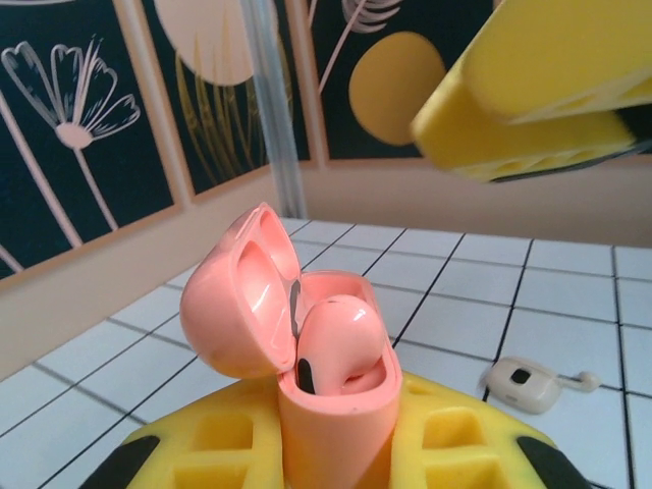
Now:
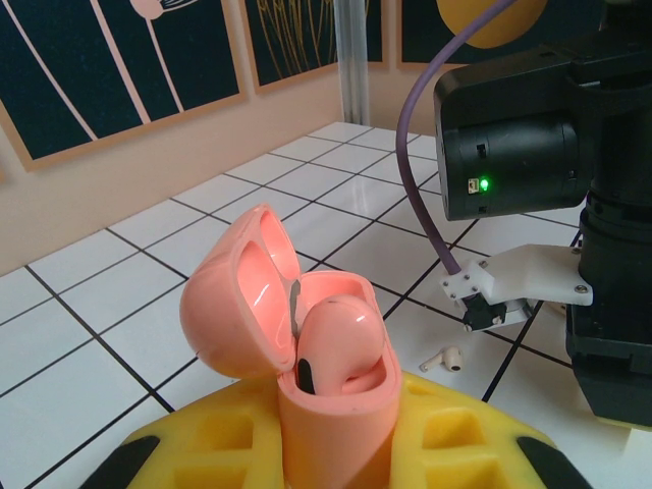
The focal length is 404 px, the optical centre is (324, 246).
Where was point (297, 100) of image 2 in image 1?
[234, 203]
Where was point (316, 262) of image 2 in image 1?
hidden
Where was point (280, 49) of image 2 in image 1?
[213, 159]
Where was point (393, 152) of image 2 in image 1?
[332, 244]
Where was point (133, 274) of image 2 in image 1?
[64, 417]
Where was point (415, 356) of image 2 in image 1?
hidden
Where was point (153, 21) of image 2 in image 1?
[83, 150]
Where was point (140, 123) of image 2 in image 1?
[70, 248]
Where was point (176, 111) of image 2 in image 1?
[109, 230]
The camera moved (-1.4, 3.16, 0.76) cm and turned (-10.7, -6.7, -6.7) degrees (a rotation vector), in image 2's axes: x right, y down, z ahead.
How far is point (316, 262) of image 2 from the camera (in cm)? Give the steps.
Match in image 1: hidden, so can't triangulate
Depth by eye: about 42.6 cm
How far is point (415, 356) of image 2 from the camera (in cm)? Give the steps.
Match in image 1: hidden, so can't triangulate
Depth by eye: about 31.1 cm
